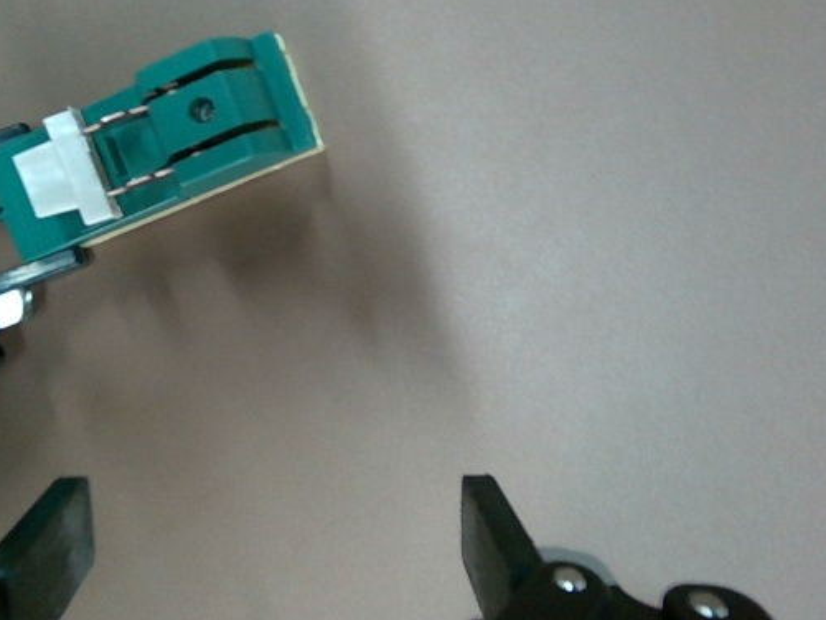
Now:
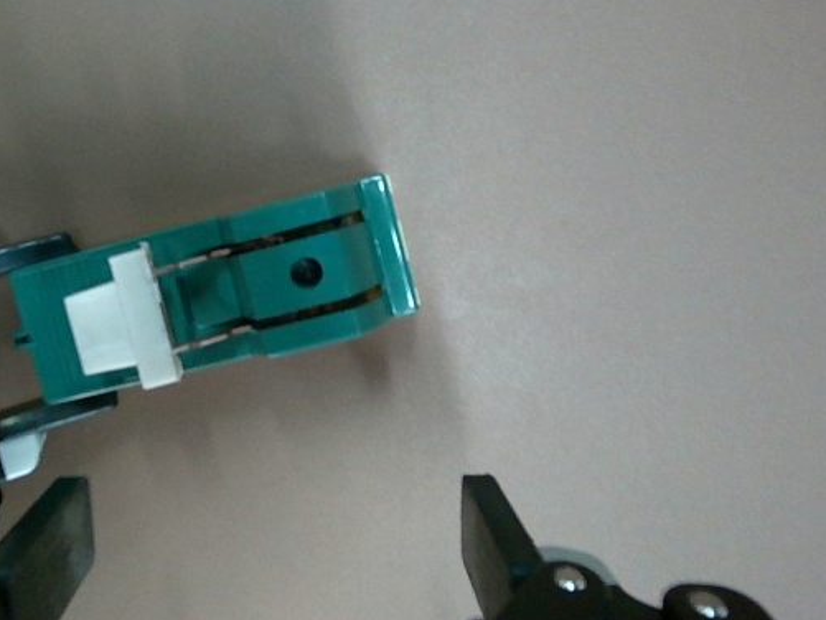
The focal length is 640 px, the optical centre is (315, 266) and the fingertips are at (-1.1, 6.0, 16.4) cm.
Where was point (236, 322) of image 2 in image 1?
[160, 168]
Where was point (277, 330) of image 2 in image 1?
[185, 163]
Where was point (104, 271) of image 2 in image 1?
[45, 135]
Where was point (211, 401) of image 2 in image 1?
[166, 257]
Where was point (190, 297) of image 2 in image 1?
[121, 153]
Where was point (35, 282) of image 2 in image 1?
out of view
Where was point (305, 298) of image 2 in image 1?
[203, 132]
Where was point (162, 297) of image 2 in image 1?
[92, 149]
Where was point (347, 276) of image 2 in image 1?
[235, 108]
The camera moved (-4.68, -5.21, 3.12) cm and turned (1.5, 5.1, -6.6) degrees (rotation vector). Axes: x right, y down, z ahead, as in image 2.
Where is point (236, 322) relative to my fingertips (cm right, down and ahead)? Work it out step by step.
In image 1: (160, 168)
Lens distortion: small
With the camera's turn undone = (160, 168) rotated by (-1.5, -5.1, 6.6) degrees = (111, 162)
Disparity in y = 162 − 322 = -160 px
Pixels from centre = 162 − 266 = -104 px
Depth = (focal length × move down − pixels from centre × move ahead) ÷ disparity = (640 × (-5.21) − (-104) × 3.12) ÷ (-160) = (-3334.4 − (-324.48)) ÷ (-160) = -3009.92 ÷ (-160) = 18.8 cm
Right of the camera = (x − centre x) × depth ÷ focal length = (236 − 315) × 18.8 ÷ 640 = -2.3 cm
Down from the camera = (y − centre y) × depth ÷ focal length = (322 − 266) × 18.8 ÷ 640 = 1.6 cm
Offset = (right, down, depth) − fingertips = (-2.3, 1.6, 18.8) − (-1.1, 6.0, 16.4) = (-1.2, -4.4, 2.4) cm
Between the fingers? no
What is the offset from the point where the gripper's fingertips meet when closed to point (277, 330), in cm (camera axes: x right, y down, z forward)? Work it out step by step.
In image 1: (185, 163)
Lens distortion: small
With the camera's turn undone = (185, 163) rotated by (-1.5, -5.1, 6.6) degrees = (137, 160)
Disparity in y = 160 − 330 = -170 px
Pixels from centre = 160 − 266 = -106 px
Depth = (focal length × move down − pixels from centre × move ahead) ÷ disparity = (640 × (-5.21) − (-106) × 3.12) ÷ (-170) = (-3334.4 − (-330.72)) ÷ (-170) = -3003.68 ÷ (-170) = 17.7 cm
Right of the camera = (x − centre x) × depth ÷ focal length = (277 − 315) × 17.7 ÷ 640 = -1.1 cm
Down from the camera = (y − centre y) × depth ÷ focal length = (330 − 266) × 17.7 ÷ 640 = 1.8 cm
Offset = (right, down, depth) − fingertips = (-1.1, 1.8, 17.7) − (-1.1, 6.0, 16.4) = (0.0, -4.2, 1.3) cm
Between the fingers? no
